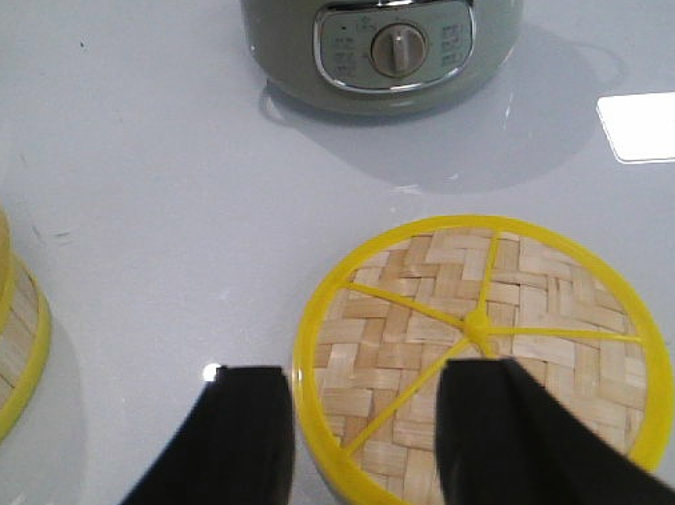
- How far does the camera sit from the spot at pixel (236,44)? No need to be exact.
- 66 cm
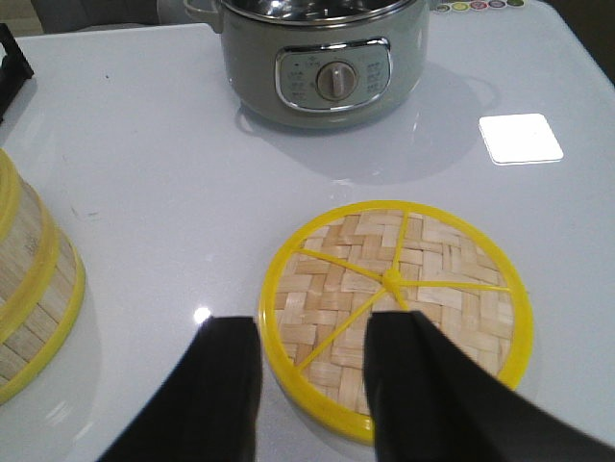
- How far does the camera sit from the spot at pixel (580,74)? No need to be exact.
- 61 cm
